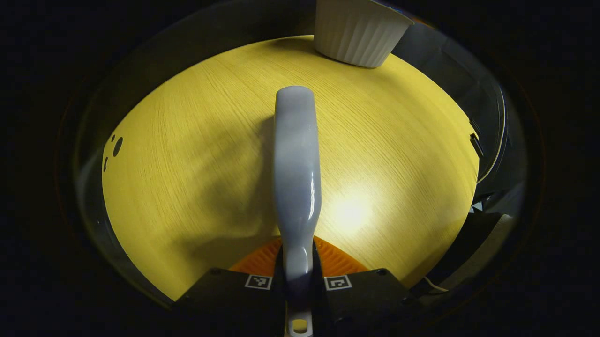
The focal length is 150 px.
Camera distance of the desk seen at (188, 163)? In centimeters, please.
Approximately 14.0 cm
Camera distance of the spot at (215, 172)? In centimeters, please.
Approximately 14.3 cm
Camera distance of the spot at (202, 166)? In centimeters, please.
Approximately 14.2 cm
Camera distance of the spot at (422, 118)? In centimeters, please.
Approximately 20.8 cm
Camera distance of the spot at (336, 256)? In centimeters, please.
Approximately 9.1 cm
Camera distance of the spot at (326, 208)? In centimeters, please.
Approximately 14.9 cm
